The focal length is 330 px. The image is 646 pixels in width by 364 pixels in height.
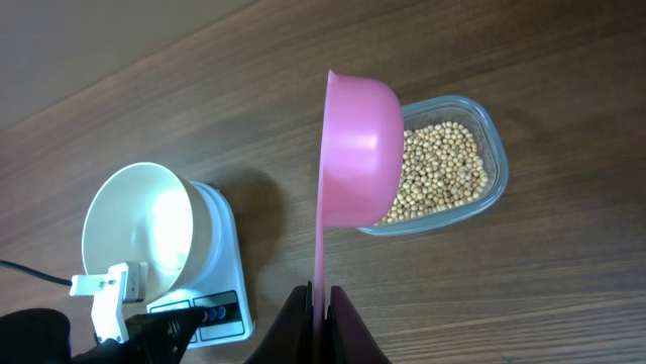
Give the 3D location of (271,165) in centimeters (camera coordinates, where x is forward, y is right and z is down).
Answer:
(45.1, -6.7, -2.2)

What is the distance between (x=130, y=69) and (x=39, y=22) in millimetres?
135

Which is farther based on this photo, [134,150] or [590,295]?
[134,150]

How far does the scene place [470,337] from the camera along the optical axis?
33.4cm

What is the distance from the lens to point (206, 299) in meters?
0.420

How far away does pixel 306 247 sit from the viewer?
41.2 centimetres

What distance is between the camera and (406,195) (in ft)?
1.082

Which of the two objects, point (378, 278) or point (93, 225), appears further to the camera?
point (93, 225)

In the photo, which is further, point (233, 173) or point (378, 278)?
point (233, 173)

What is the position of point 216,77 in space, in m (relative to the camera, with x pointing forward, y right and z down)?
(0.516, -0.163, -0.164)

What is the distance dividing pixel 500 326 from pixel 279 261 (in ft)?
0.839

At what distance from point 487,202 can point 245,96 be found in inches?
14.05

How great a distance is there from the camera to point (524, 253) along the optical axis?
1.090ft

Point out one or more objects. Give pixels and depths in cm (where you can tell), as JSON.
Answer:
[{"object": "scoop", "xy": [359, 142]}, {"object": "tub", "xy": [493, 152], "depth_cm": 29.6}, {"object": "beans", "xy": [435, 169], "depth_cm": 34.2}]

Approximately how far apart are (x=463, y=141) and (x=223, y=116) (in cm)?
33.8

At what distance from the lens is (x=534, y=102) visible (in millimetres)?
356

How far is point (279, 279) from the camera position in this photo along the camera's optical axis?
0.416 metres

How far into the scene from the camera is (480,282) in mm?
341
